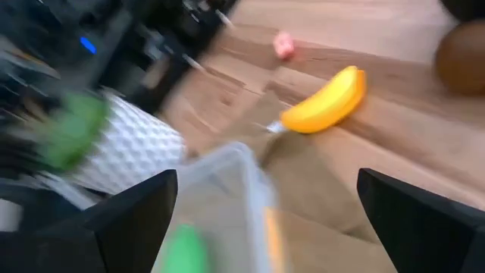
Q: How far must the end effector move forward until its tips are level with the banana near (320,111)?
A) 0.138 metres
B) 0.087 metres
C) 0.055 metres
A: A
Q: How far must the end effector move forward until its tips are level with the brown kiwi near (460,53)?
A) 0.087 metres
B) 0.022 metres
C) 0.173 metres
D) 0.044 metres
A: A
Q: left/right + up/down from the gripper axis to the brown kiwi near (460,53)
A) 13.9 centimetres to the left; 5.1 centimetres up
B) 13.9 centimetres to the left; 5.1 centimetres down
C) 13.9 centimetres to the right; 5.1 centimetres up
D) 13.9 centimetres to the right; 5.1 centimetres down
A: C
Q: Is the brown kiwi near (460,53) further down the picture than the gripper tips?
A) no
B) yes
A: A
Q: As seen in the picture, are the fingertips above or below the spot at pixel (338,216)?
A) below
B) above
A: B
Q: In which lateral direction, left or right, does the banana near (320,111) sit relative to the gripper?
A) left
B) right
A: B
